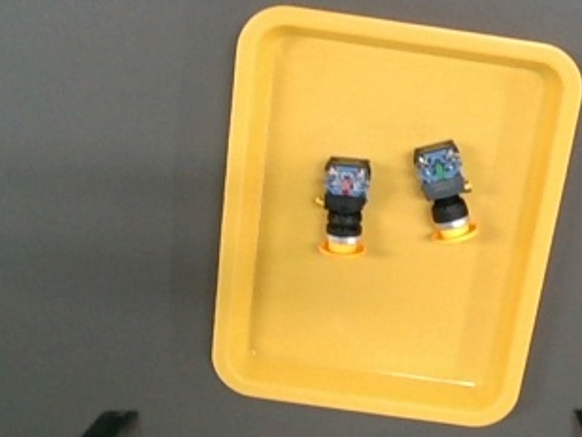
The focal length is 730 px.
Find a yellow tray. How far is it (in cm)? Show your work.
Location: (412, 328)
Opposite edges: (360, 410), (416, 26)
Size in pixels = √((416 − 360)² + (410 − 26)²) = 388 px
True size ≈ 33.2 cm
Distance = focal length × true size ÷ size in pixels = 730 × 33.2 ÷ 388 = 62.5 cm
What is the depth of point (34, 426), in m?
0.682
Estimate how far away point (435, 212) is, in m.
0.584
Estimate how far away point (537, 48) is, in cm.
55.5
